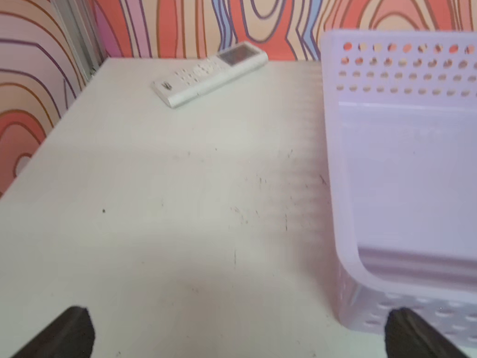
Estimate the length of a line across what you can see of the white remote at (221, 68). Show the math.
Actual span: about 15.3 cm
Edges: (160, 96), (261, 50)
Span in the image = sqrt((261 - 160)^2 + (96 - 50)^2) = 111 px
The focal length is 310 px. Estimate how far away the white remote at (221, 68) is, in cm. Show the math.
Depth = focal length * actual span / span in the image = 310 * 15.3 / 111 = 42.7 cm
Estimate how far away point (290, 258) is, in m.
0.243
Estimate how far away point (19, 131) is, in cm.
38.2
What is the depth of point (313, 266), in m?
0.237
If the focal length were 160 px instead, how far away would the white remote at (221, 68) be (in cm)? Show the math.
Depth = focal length * actual span / span in the image = 160 * 15.3 / 111 = 22.1 cm
